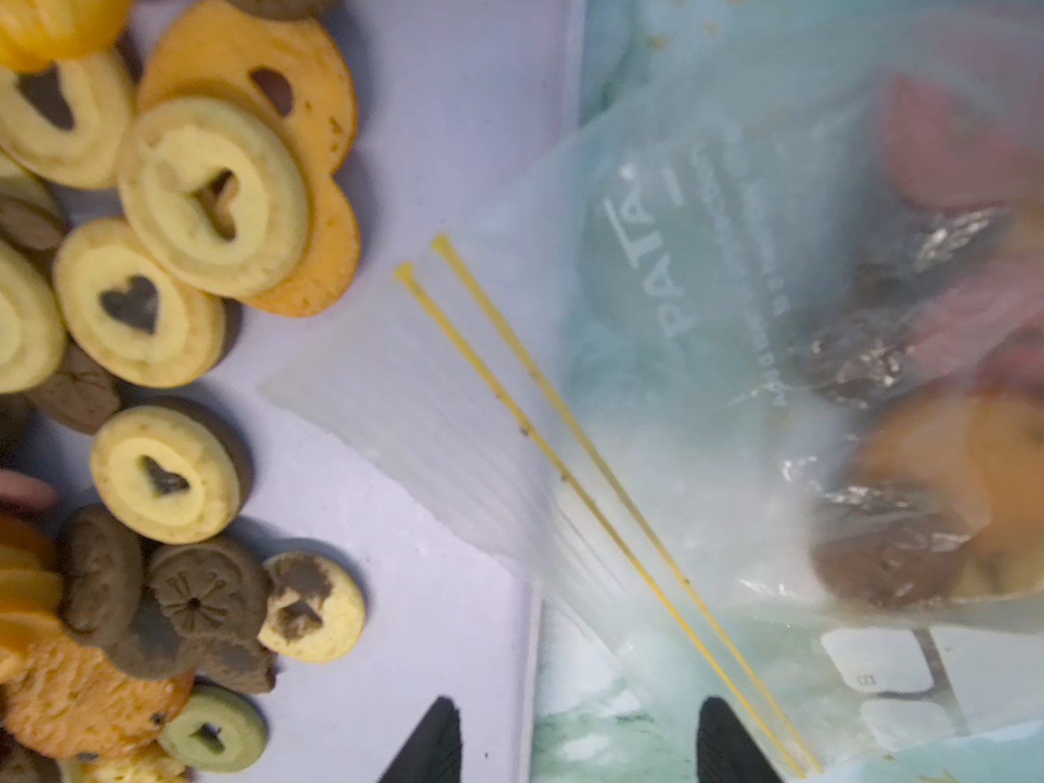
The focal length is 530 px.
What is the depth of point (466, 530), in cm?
13.0
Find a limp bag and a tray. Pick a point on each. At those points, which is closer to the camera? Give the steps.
Limp bag: pixel (826, 377), depth: about 11.7 cm
Tray: pixel (459, 42), depth: about 9.4 cm
Compare the depths: 9.4 < 11.7
Answer: tray
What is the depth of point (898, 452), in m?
0.12
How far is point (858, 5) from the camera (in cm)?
9.4
